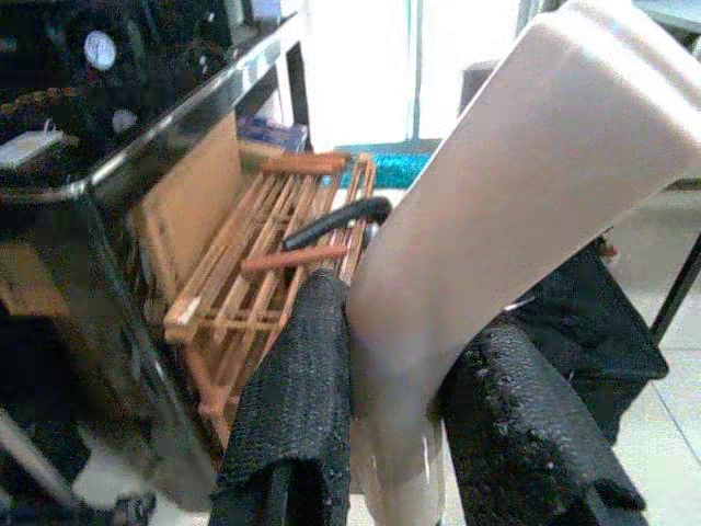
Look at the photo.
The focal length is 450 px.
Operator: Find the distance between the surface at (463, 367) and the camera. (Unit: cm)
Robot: In this image, the depth of the surface at (463, 367) is roughly 7.1 cm.
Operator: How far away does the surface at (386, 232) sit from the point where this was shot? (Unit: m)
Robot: The surface at (386, 232) has a depth from the camera of 0.070 m.
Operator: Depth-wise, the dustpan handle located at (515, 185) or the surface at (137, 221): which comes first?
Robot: Between the dustpan handle located at (515, 185) and the surface at (137, 221), the one more in the foreground is the dustpan handle located at (515, 185).
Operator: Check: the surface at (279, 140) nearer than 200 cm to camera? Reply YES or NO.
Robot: YES
